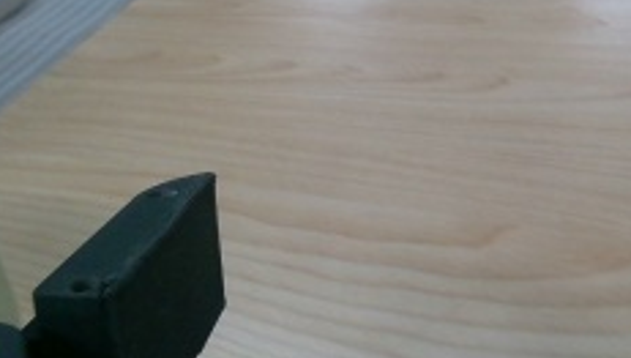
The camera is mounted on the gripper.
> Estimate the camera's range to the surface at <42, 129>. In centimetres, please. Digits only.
33.7
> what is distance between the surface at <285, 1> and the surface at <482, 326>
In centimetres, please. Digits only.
27.0
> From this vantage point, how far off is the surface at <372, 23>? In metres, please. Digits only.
0.356
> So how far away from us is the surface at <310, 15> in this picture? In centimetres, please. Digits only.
37.7
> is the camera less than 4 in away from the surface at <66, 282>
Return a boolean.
True
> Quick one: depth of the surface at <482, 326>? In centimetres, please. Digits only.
19.8
